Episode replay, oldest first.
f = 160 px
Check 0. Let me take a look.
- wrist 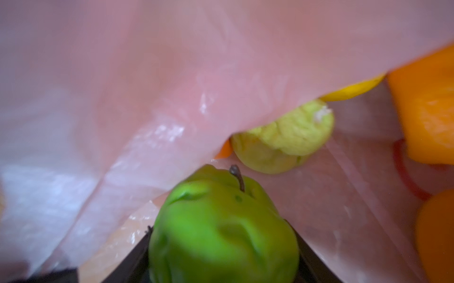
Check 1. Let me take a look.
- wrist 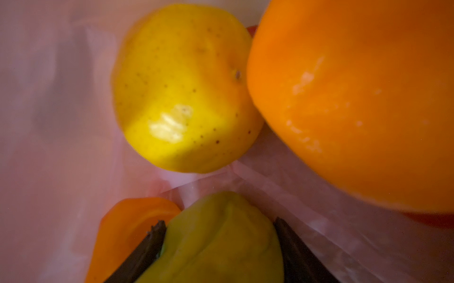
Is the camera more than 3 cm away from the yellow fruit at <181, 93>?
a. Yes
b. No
a
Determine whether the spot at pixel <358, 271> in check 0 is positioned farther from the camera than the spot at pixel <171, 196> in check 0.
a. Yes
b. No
a
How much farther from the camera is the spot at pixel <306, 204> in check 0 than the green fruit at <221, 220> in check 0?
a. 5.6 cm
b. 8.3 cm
b
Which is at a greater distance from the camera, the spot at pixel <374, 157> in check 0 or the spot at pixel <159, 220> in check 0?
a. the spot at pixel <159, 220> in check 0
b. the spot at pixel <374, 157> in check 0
b
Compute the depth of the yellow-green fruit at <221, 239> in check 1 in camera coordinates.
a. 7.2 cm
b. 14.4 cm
a
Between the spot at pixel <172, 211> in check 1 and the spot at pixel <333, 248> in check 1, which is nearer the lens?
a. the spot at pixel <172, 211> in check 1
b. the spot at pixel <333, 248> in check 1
b
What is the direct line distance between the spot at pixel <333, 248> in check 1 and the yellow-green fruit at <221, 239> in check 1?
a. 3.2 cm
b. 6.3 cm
b
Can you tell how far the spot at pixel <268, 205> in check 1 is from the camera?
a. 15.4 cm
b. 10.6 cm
b
